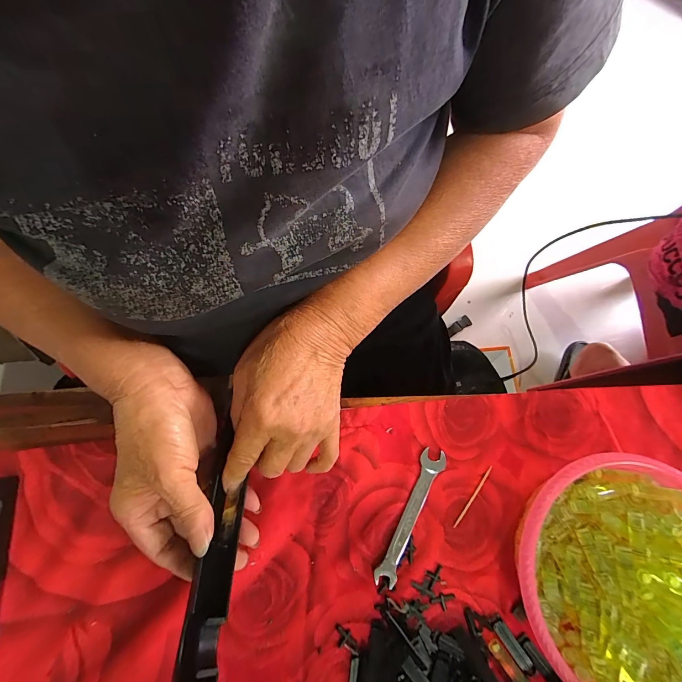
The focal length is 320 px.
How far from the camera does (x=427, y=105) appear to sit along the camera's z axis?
0.545 ft

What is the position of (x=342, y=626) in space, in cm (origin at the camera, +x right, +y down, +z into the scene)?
(0.2, 23.3, 26.2)

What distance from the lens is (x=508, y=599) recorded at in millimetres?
267

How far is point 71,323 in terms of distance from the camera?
236mm

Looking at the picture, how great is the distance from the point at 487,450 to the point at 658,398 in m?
0.172

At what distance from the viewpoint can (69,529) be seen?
272mm

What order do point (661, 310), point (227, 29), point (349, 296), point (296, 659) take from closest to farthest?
point (227, 29) → point (349, 296) → point (296, 659) → point (661, 310)

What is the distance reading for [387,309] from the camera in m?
0.253

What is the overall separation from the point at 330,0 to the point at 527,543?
1.086 feet

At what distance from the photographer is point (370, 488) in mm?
286

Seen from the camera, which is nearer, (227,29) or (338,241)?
(227,29)

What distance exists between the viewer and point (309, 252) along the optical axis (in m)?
0.206

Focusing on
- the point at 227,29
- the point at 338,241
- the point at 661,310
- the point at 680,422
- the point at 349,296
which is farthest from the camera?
the point at 661,310

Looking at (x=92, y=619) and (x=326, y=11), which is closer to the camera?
(x=326, y=11)

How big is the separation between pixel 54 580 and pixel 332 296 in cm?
32.3

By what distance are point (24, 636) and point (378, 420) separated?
1.090ft

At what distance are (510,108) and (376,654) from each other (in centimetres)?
41.2

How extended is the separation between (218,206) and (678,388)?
42.6 cm

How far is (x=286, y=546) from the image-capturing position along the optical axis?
276mm

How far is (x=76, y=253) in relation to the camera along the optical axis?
194mm

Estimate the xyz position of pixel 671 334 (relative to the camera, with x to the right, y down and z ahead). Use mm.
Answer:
(507, -11, 495)

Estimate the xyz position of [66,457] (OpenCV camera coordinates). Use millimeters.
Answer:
(-241, 103, 283)

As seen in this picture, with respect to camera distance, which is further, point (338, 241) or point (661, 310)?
point (661, 310)
